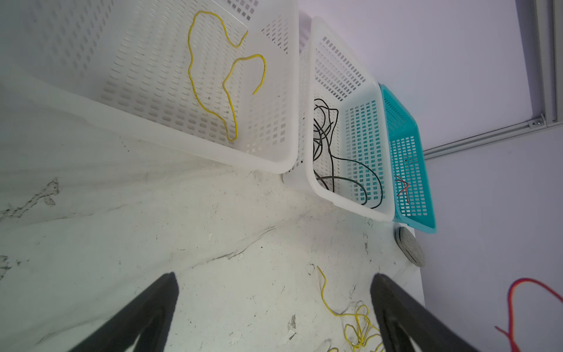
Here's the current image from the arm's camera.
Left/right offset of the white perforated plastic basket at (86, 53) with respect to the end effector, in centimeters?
left: 19.9
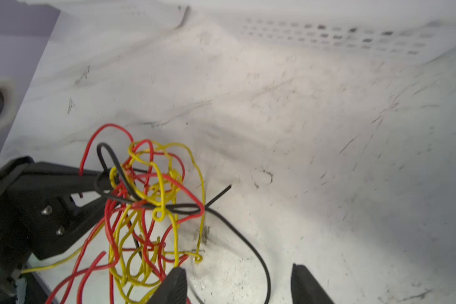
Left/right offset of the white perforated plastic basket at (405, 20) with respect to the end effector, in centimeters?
right: 8.2
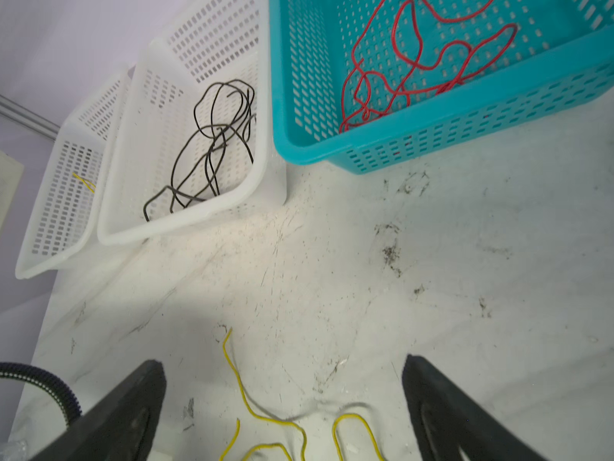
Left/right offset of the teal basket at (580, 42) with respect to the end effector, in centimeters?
right: 14.5
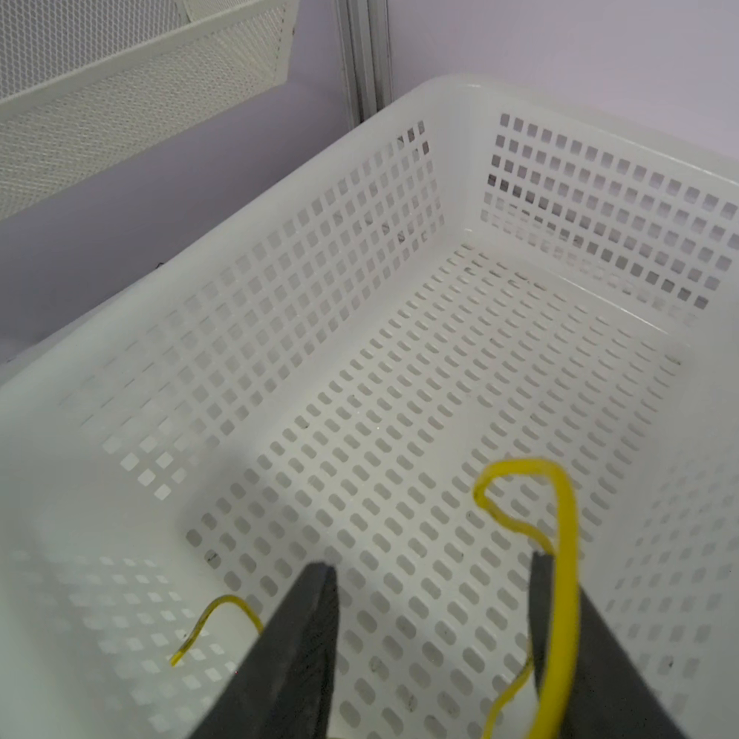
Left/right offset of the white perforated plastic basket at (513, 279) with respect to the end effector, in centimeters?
right: 6.5
